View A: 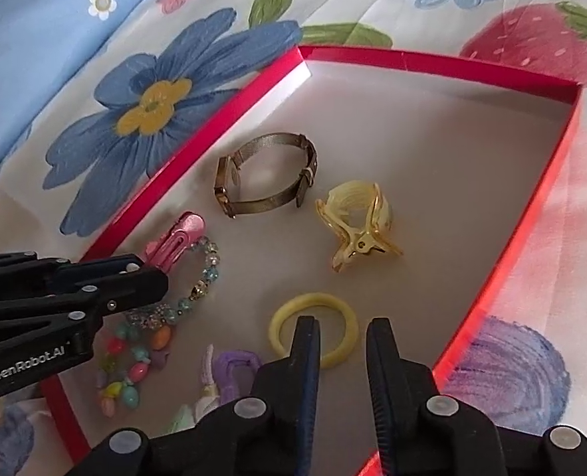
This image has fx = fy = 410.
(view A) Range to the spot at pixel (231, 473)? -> 62 millimetres
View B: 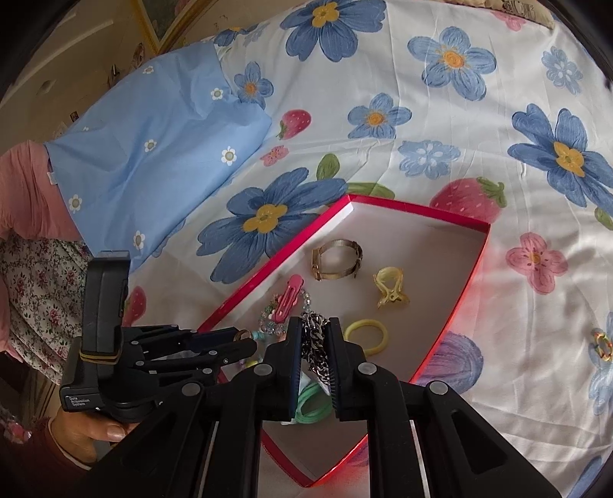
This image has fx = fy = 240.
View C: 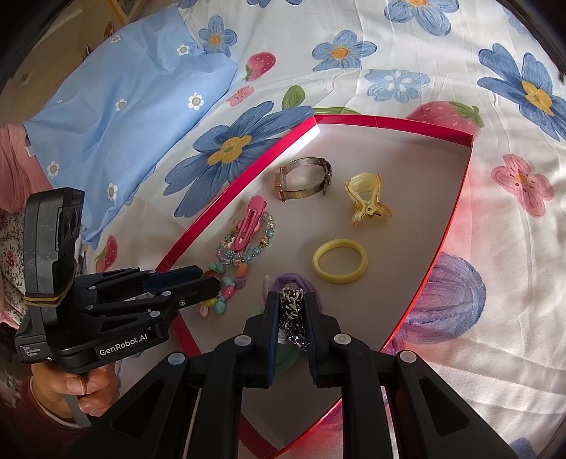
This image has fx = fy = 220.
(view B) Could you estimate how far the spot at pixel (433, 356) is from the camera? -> 159 millimetres
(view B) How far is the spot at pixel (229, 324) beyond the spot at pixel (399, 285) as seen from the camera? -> 74 millimetres
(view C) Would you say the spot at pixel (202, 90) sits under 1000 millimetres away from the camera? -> yes
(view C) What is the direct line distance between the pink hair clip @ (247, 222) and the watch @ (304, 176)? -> 78 millimetres
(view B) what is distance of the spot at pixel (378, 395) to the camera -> 60 millimetres
